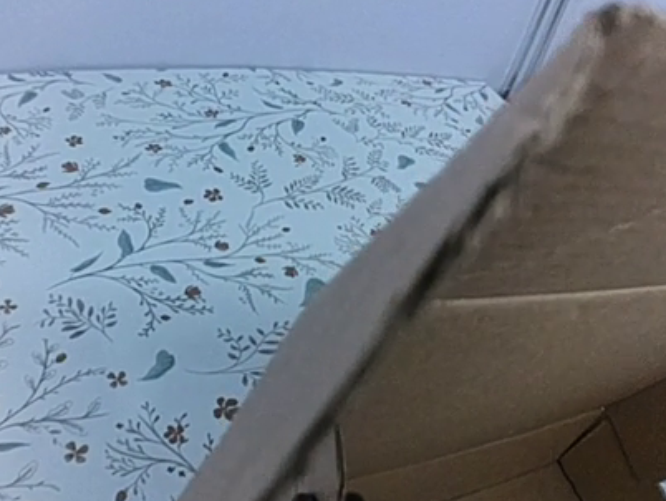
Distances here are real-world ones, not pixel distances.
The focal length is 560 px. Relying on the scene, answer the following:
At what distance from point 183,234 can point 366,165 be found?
0.22m

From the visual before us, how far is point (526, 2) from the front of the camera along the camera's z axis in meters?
0.75

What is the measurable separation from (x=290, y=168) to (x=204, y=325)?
20.6cm

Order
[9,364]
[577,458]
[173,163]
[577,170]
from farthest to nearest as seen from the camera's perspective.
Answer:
[173,163] > [577,458] > [9,364] > [577,170]

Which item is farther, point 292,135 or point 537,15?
point 537,15

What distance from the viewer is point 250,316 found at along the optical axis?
15.11 inches

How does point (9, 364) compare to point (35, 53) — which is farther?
point (35, 53)

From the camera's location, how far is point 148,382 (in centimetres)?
32.4

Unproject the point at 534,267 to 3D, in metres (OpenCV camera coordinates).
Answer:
(0.034, 0.003, 0.092)

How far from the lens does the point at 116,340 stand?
0.34 metres

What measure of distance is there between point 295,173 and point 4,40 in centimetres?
34.6

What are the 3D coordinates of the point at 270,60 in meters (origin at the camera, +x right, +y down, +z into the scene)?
(-0.076, -0.232, 0.661)

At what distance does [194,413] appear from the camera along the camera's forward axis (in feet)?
1.04

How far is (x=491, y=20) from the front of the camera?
75.2cm

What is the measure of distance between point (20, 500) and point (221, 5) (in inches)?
20.81

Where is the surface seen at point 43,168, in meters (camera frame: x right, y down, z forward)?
(-0.244, -0.068, 0.431)

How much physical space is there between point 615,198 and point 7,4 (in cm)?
59.5

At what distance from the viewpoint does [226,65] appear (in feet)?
2.10

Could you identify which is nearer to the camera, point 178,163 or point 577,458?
point 577,458

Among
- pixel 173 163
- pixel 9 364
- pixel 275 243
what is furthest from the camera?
pixel 173 163

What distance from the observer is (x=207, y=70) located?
62.2 cm

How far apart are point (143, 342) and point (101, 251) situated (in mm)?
87

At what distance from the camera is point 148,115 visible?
526 mm
